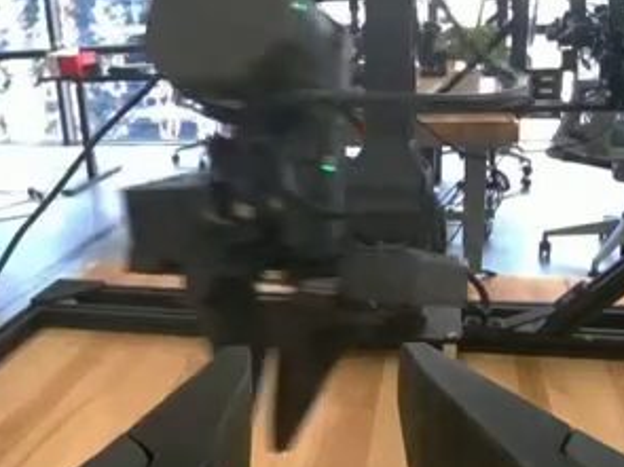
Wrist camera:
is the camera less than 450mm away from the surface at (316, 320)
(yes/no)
yes
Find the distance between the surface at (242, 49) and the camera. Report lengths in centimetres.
That's 24.9cm.
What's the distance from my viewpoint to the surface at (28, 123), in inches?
The camera is 198.5in from the surface at (28, 123).
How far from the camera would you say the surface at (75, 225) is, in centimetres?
I'd say 379.3cm.
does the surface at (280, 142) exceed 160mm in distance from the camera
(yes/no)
yes
